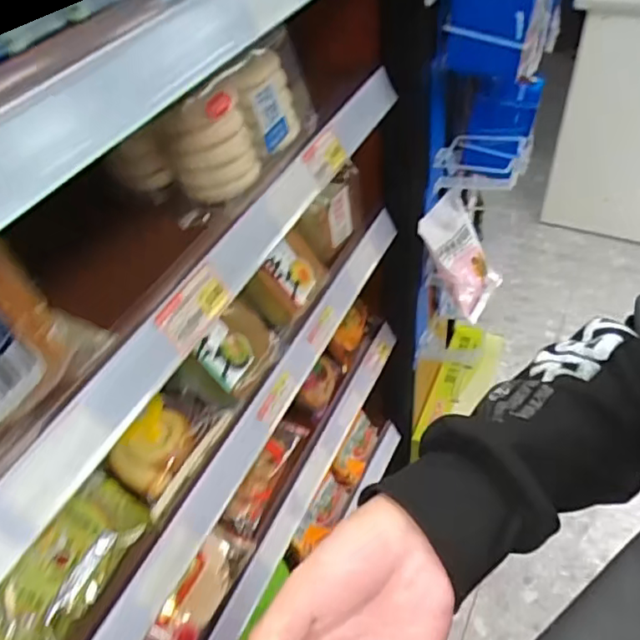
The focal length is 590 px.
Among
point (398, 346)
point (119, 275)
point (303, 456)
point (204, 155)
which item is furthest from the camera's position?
point (398, 346)

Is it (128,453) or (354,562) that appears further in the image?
(128,453)

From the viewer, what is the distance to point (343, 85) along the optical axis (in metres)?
0.711

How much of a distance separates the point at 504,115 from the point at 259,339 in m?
0.433

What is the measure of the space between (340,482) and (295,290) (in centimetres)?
50.4

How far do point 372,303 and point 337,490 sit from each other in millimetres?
345

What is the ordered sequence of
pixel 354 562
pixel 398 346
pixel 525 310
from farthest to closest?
1. pixel 525 310
2. pixel 398 346
3. pixel 354 562

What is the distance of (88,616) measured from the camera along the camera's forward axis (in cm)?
46.2

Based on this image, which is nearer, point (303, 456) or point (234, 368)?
point (234, 368)

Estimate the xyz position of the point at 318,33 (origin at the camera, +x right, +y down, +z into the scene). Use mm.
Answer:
(-1, -293, 606)

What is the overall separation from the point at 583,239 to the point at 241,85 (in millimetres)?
2175

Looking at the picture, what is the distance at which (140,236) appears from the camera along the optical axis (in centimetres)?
61.4

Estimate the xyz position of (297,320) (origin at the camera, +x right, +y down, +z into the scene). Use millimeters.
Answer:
(-25, 0, 669)

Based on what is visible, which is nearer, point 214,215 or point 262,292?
point 214,215

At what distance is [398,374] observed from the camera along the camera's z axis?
1.123 m

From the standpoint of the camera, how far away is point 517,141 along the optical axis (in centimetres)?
78.0

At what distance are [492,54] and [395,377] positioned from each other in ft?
2.075

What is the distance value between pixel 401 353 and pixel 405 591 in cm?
77.4

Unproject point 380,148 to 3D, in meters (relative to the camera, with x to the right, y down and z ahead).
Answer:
(0.075, -0.212, 0.734)

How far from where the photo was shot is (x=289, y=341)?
2.183ft

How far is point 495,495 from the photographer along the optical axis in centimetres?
31.5

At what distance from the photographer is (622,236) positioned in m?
2.370

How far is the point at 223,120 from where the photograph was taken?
18.37 inches
